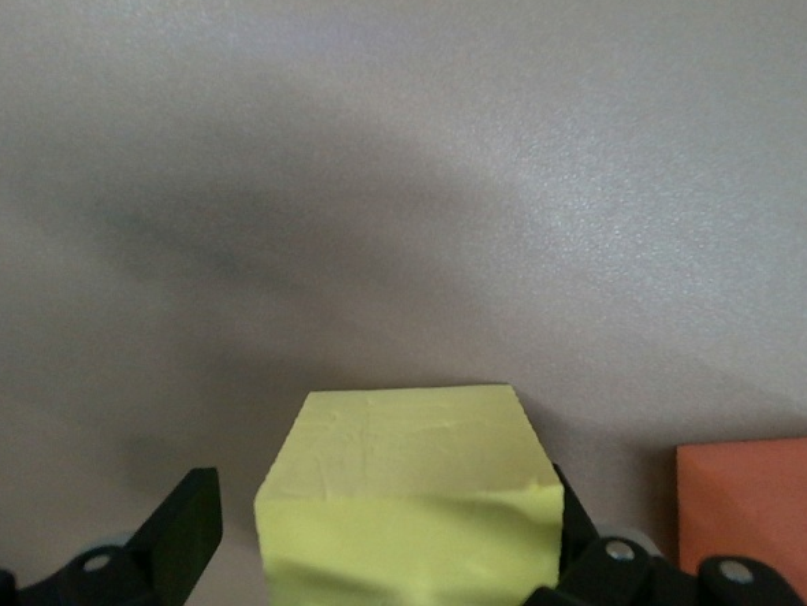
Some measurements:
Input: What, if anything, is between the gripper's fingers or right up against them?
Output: A yellow-green block sits between the fingers, right beside the right one, with a gap on the left.
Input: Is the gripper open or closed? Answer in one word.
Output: Open
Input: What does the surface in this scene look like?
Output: It is a plain, greyish surface with a slight sheen and soft shadows.
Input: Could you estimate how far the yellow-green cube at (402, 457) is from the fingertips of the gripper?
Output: 0.047 metres
